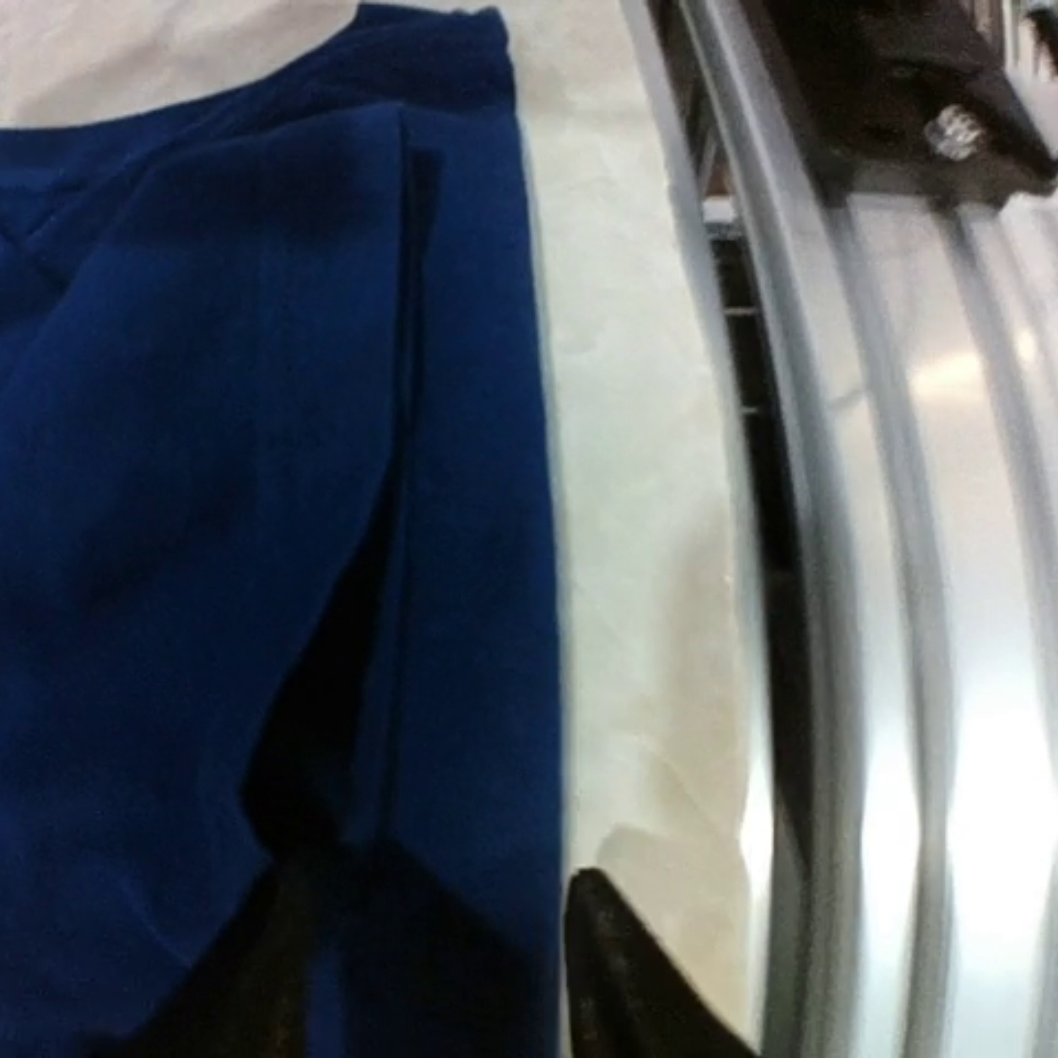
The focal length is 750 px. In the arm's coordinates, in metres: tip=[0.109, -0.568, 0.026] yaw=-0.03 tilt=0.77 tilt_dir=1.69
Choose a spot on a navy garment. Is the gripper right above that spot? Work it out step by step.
Navy garment: pixel (146, 571)
Going straight down, the gripper lands at: (446, 892)
Gap right in the picture ≈ -0.053 m
Gap up in the picture ≈ 0.051 m
Picture right, in the arm's axes = (cos(yaw), sin(yaw)) = (cos(-0.03), sin(-0.03)) = (1.000, -0.030)
Picture up, in the arm's axes = (-sin(yaw), cos(yaw)) = (0.030, 1.000)
Move = gap right × picture right + gap up × picture up = -0.053 × (1.000, -0.030) + 0.051 × (0.030, 1.000) = (-0.051, 0.053) m
New position = tip + move = (0.109, -0.568) + (-0.051, 0.053) = (0.058, -0.515) m
Distance to move = √((-0.051)² + 0.053²) = 0.074 m
Lined up (within 0.02 m)? 0.074 ≥ 0.02, so no
